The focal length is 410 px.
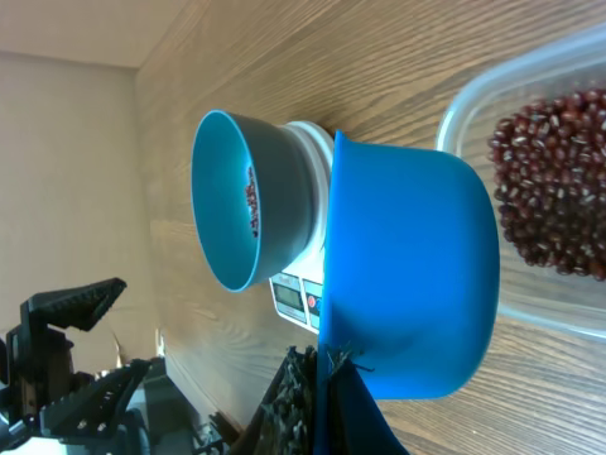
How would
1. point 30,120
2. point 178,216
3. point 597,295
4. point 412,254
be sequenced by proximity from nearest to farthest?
point 412,254
point 597,295
point 178,216
point 30,120

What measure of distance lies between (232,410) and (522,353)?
23.57 inches

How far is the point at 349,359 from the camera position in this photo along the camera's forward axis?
0.087 meters

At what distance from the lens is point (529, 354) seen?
0.252 metres

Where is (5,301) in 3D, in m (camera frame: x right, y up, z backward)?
(-0.678, -0.169, -0.975)

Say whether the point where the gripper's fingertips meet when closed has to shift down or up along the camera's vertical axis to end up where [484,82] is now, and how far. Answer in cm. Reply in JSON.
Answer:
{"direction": "up", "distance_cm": 10.0}

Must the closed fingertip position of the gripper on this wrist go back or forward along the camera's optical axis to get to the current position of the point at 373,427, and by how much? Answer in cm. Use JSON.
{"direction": "back", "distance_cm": 3.4}

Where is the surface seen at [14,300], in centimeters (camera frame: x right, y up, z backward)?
(-66.4, -16.8, -98.3)

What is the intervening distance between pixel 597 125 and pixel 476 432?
0.231 m

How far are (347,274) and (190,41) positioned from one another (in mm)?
724

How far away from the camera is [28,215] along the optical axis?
0.977 m

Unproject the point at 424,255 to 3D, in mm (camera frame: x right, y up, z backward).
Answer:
(30, -7, -99)

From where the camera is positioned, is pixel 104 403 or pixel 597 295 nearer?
pixel 597 295

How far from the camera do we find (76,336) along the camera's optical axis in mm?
1063

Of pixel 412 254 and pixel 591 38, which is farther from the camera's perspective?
pixel 591 38

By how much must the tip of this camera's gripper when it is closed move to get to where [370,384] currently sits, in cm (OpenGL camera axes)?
(1.1, -0.4, -0.4)

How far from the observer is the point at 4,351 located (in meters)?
0.355

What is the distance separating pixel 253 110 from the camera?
0.539 meters

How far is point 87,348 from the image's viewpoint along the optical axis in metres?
1.083

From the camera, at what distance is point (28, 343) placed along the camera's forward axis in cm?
37.4

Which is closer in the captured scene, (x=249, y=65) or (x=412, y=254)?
(x=412, y=254)

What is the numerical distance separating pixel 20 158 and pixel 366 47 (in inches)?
36.15

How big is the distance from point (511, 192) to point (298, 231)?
0.605 feet

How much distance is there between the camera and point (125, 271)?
1.114 m

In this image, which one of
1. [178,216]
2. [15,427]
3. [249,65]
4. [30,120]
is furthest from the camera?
[30,120]

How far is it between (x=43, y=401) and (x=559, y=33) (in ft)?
1.522

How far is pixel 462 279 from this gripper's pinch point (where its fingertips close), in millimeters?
40
